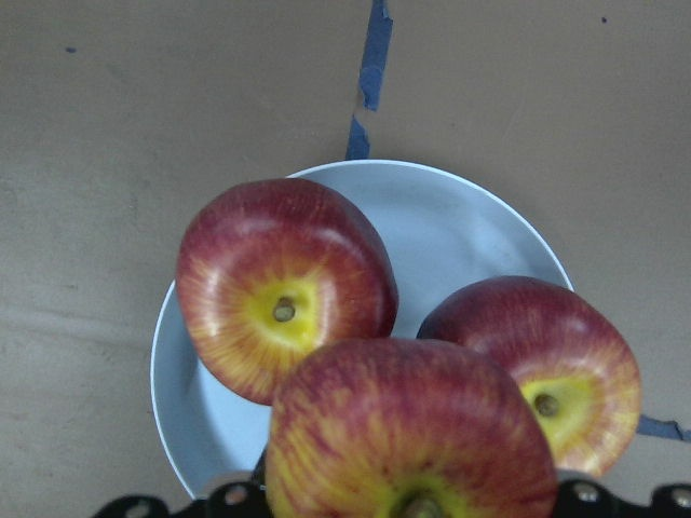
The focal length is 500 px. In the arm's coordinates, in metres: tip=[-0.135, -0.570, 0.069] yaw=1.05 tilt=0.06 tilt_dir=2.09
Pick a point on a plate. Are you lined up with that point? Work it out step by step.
Plate: pixel (451, 236)
Spot straight below the gripper: (370, 380)
Offset right in the image ≈ 0.034 m
Offset up in the image ≈ 0.065 m
Image right, in the arm's axes = (cos(yaw), sin(yaw)) = (cos(1.05), sin(1.05)) = (0.498, 0.867)
Image up, in the arm's axes = (-sin(yaw), cos(yaw)) = (-0.867, 0.498)
Move = offset right × image right + offset up × image up = 0.034 × (0.498, 0.867) + 0.065 × (-0.867, 0.498) = (-0.039, 0.062) m
Goal = tip + move = (-0.135, -0.570) + (-0.039, 0.062) = (-0.174, -0.508) m
Distance to move = √((-0.039)² + 0.062²) = 0.073 m
Lined up (within 0.02 m)? 0.073 ≥ 0.02, so no
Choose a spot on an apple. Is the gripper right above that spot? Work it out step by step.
Apple: pixel (284, 274)
Spot straight below the gripper: (370, 380)
Offset right in the image ≈ -0.030 m
Offset up in the image ≈ 0.055 m
Image right, in the arm's axes = (cos(yaw), sin(yaw)) = (cos(1.05), sin(1.05)) = (0.498, 0.867)
Image up, in the arm's axes = (-sin(yaw), cos(yaw)) = (-0.867, 0.498)
Move = offset right × image right + offset up × image up = -0.030 × (0.498, 0.867) + 0.055 × (-0.867, 0.498) = (-0.063, 0.001) m
Goal = tip + move = (-0.135, -0.570) + (-0.063, 0.001) = (-0.198, -0.569) m
Distance to move = √((-0.063)² + 0.001²) = 0.063 m
Lined up (within 0.02 m)? 0.063 ≥ 0.02, so no
